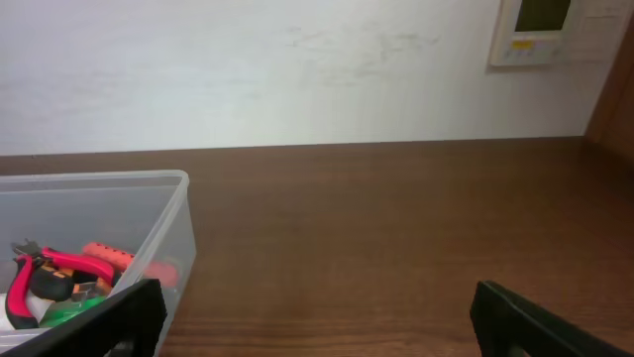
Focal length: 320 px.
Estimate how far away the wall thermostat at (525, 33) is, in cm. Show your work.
True size ≈ 12.5 cm
Endpoints: (495, 33), (568, 33)
Size in the image = 568 - 495 = 73 px
Distance from the camera = focal length * true size / size in the image = 320 * 12.5 / 73 = 54.8 cm
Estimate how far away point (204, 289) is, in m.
0.320
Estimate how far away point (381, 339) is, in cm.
26.8
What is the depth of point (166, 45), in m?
0.544
